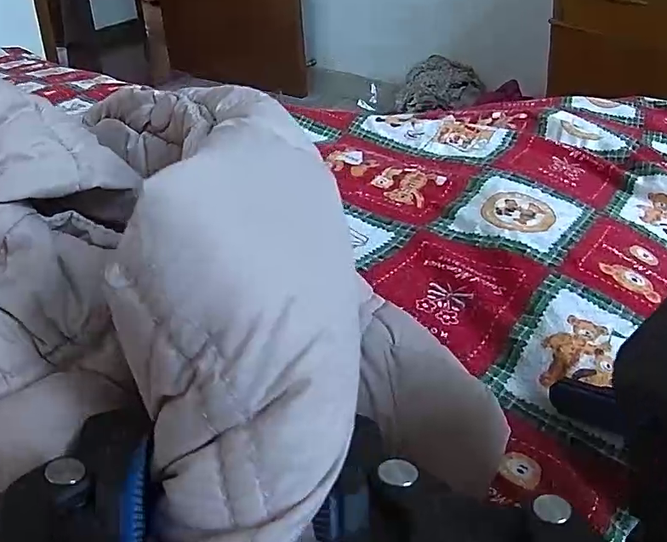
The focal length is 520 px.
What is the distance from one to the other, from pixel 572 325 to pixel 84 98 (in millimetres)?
646

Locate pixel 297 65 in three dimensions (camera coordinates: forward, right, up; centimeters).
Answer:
(220.5, -13.8, 91.0)

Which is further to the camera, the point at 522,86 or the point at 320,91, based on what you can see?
the point at 320,91

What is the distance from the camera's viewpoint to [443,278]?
1.075ft

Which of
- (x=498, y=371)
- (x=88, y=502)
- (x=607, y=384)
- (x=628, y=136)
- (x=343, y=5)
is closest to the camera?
(x=88, y=502)

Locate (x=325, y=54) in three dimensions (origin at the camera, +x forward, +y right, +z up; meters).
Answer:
(2.176, -0.009, 0.944)

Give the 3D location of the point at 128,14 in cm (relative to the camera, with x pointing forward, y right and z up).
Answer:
(370.6, -161.5, 212.8)

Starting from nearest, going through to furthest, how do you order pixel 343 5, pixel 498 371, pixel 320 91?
pixel 498 371, pixel 343 5, pixel 320 91

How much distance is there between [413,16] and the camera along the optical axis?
1.811 meters

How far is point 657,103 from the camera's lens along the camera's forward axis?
53.3 cm

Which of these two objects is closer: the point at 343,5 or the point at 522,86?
the point at 522,86

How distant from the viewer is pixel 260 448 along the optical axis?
0.080m

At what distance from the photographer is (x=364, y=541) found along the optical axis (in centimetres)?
7.2

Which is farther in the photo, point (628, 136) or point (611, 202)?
point (628, 136)

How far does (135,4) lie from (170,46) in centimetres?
153.1

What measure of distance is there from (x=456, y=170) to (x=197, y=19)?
2.475 meters

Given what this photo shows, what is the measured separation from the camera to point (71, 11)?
322.7 cm

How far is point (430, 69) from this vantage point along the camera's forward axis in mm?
1795

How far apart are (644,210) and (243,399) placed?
1.279ft

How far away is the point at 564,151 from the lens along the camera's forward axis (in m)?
0.426

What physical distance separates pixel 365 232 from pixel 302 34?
200.6 cm

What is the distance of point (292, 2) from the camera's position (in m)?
2.022

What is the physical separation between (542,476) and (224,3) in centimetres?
252.5
